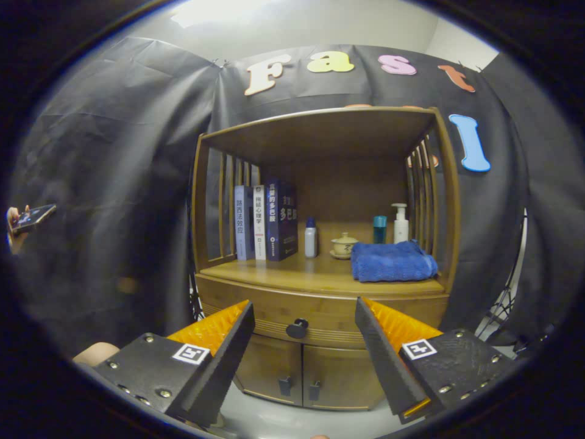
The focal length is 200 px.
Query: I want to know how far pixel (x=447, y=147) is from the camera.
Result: around 254 mm
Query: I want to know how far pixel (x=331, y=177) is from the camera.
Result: around 685 mm
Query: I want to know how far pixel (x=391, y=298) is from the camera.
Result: around 287 mm
